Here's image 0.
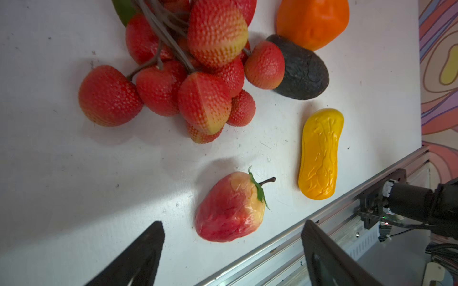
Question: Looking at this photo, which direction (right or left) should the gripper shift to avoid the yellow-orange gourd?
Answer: left

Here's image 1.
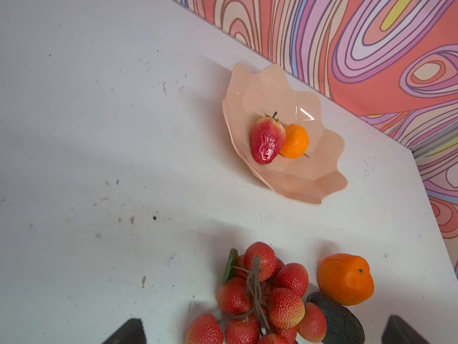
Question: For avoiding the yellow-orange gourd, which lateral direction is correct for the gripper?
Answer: left

